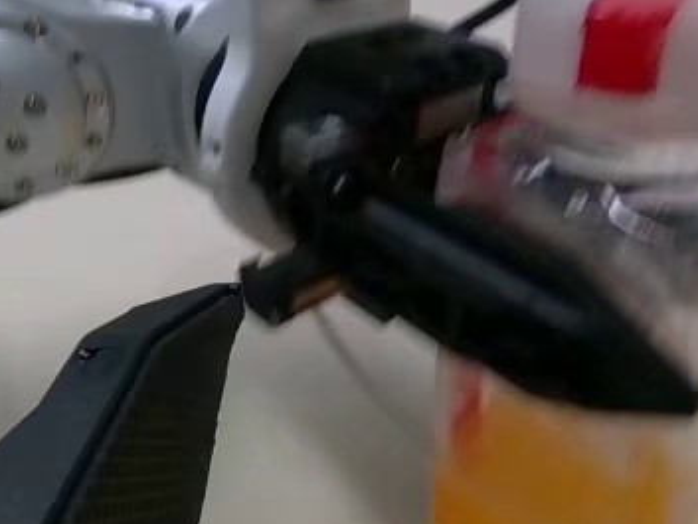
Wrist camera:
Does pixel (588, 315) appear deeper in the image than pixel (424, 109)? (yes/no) no
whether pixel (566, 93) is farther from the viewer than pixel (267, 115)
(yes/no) no
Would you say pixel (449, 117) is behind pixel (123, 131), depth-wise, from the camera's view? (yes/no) no
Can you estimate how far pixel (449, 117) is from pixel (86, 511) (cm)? Estimated: 12.0 cm.
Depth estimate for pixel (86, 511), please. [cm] Estimated at 6.3 cm.
